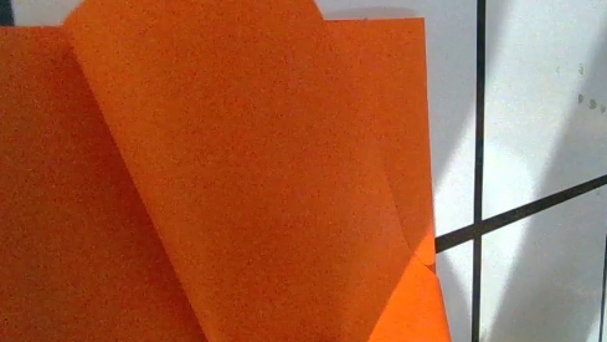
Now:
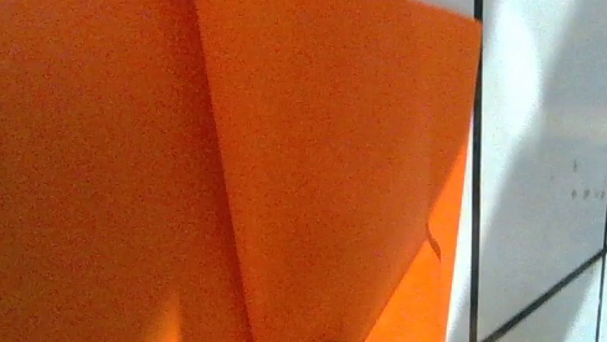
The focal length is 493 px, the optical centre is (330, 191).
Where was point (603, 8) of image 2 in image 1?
out of view
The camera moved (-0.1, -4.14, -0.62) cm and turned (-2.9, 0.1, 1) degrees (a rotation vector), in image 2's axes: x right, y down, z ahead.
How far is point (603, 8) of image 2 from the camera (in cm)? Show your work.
Match in image 1: out of view, so can't triangulate
Depth by eye ~ 16.3 cm
